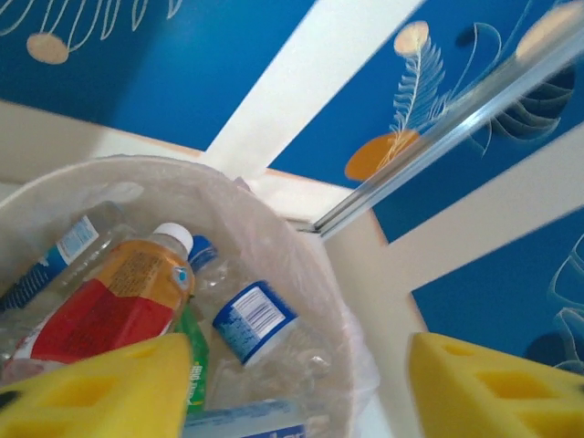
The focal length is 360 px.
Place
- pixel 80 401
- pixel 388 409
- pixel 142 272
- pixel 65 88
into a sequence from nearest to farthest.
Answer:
pixel 80 401
pixel 142 272
pixel 65 88
pixel 388 409

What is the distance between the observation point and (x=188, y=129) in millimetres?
519

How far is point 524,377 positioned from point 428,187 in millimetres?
700

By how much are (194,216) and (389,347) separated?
1.920 feet

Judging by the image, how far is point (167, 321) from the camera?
198 mm

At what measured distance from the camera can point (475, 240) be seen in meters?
0.646

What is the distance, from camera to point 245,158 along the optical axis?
2.006 feet

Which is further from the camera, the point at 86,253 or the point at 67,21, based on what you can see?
the point at 67,21

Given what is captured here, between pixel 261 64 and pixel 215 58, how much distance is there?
59 mm

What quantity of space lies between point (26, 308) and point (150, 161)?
125mm

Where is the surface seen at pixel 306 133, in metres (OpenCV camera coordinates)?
(0.023, -0.142, 0.601)

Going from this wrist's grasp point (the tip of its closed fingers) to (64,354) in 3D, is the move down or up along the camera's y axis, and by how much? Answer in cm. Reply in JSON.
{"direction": "down", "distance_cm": 2.4}

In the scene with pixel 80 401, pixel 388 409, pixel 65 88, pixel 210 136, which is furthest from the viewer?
pixel 388 409

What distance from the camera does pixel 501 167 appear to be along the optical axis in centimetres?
62.6

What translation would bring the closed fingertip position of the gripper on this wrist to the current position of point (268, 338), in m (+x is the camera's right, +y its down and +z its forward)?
(-0.018, 0.049, 0.159)

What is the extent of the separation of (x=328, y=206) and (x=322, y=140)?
24.5 centimetres

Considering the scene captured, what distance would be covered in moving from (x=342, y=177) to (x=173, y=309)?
0.591m

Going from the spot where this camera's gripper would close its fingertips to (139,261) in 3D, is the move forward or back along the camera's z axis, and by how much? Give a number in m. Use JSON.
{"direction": "forward", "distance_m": 0.113}

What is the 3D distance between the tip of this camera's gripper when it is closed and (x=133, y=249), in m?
0.155

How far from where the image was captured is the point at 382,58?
0.508m

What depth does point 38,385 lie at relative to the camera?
0.066 meters

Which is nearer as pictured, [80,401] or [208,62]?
[80,401]

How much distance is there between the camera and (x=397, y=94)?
22.83 inches

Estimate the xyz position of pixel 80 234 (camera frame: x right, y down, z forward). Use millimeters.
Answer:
(-153, 12, 257)

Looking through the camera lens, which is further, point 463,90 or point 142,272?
point 463,90

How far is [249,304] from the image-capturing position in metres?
0.265

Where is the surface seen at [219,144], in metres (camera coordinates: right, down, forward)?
(-0.115, -0.116, 0.563)
